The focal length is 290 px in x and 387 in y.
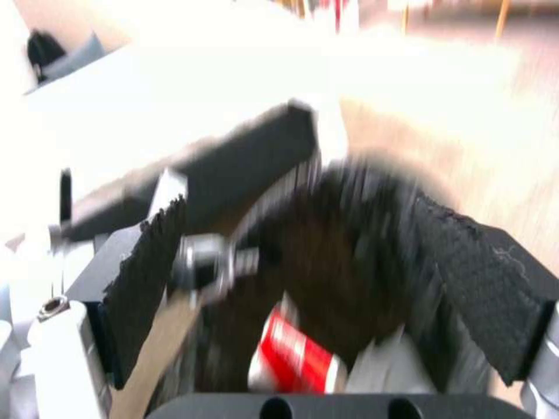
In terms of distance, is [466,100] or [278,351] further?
[466,100]

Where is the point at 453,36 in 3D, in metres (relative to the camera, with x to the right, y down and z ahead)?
(1.076, -0.801, 1.738)

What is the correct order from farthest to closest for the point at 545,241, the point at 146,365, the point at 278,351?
the point at 146,365, the point at 545,241, the point at 278,351

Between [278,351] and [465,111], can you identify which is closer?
[278,351]

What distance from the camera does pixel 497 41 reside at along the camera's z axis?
58.83 inches

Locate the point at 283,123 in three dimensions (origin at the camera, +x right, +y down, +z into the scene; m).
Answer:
(0.012, -0.193, 0.839)

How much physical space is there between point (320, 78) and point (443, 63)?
3.588ft

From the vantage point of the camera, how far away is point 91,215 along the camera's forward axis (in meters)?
0.747

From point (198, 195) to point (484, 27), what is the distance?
184.8 cm

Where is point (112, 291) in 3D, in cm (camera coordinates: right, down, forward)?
(-4.4, 1.6, 7.4)

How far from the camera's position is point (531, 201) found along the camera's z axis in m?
0.762

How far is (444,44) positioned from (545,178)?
1159 mm

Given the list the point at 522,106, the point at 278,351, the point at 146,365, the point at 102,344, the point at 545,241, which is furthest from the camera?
the point at 522,106

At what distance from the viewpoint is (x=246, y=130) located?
812 mm

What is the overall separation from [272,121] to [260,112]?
0.062 meters

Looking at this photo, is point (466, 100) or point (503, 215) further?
point (466, 100)

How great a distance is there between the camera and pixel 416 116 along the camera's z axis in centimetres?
126.3

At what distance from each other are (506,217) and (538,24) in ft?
4.069

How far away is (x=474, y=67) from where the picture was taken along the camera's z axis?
4.537 ft

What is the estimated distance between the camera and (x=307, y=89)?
0.791m

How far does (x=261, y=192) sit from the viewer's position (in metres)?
0.929

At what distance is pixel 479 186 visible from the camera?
860 mm

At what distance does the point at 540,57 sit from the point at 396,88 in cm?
58.8
